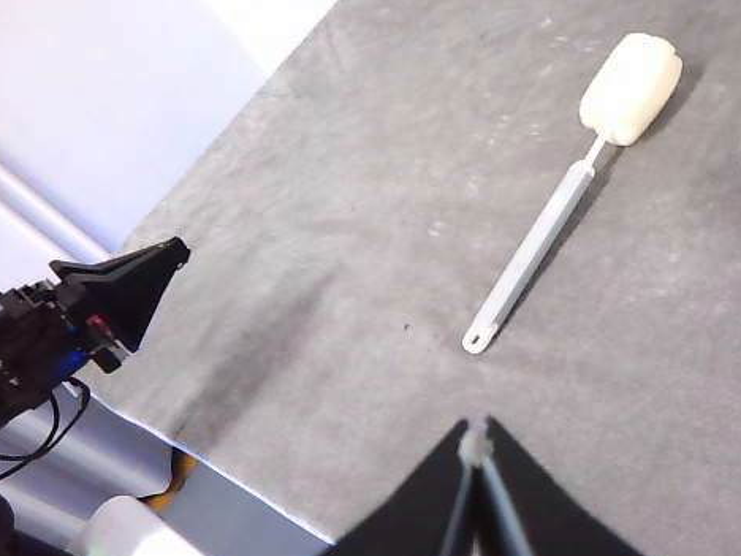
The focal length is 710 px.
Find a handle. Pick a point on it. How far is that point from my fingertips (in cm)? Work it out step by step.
Where the fingertips would meet: pixel (477, 436), depth ≈ 13.4 cm
Handle: pixel (516, 276), depth ≈ 48.6 cm
Ahead = object depth - fingertip depth = 48.6 - 13.4 = 35.2 cm
Right of the fingertips ≈ 2.7 cm
Down from the fingertips ≈ -4.1 cm
Distance = √(ahead² + right² + down²) = √(35.2² + 2.7² + (-4.1)²) = 35.5 cm
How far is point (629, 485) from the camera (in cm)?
37.8
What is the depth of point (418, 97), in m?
0.72
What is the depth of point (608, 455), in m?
0.39
